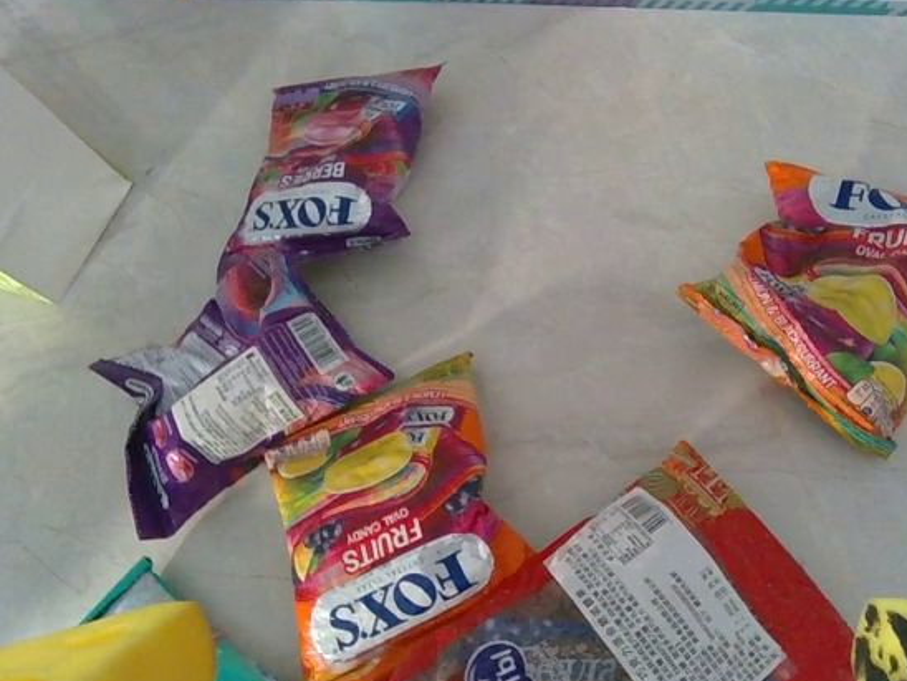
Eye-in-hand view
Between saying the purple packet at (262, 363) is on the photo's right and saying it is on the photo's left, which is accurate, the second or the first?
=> The second
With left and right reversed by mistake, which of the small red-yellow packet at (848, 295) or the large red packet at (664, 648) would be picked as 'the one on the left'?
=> The small red-yellow packet
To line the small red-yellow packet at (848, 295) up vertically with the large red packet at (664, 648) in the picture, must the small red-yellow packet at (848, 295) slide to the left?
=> Yes
